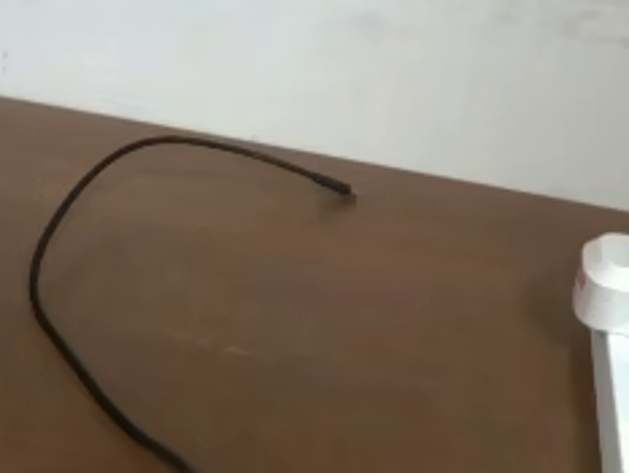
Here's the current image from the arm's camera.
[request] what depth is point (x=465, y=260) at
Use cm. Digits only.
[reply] 51.7
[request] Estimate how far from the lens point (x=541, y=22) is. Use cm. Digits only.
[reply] 56.1
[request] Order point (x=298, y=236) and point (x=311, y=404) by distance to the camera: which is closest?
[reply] point (x=311, y=404)
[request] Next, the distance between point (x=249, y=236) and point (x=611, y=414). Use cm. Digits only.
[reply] 23.3
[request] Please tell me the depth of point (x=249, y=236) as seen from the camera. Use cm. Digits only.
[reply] 51.5
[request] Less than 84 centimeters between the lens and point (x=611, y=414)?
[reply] Yep
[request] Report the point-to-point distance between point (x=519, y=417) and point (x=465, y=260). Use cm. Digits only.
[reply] 14.3
